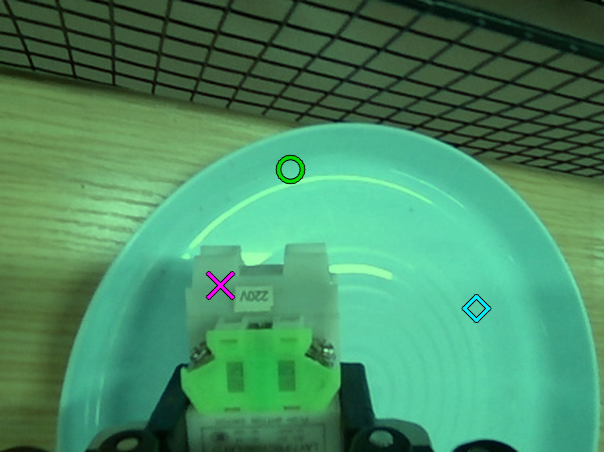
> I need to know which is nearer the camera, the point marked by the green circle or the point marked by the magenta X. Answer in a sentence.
The point marked by the magenta X is closest.
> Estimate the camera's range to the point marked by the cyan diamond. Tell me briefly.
Approximately 25.2 cm.
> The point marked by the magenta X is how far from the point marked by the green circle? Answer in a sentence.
I'd say 8.8 cm.
